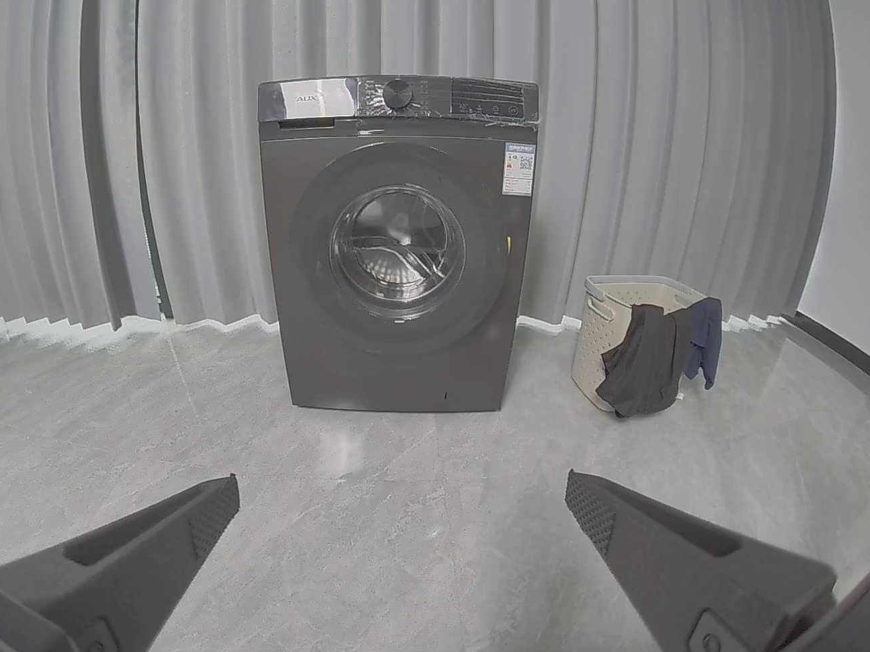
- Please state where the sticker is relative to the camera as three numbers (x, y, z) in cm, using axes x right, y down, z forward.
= (25.8, -30.6, 66.9)
